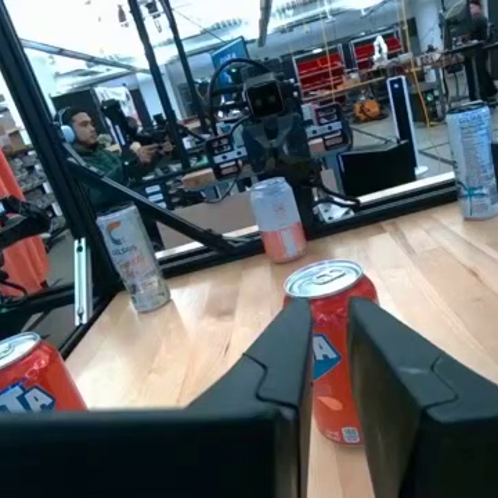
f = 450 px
Q: my fingertips and the red can near (17,378), less than 200 mm apart?
A: no
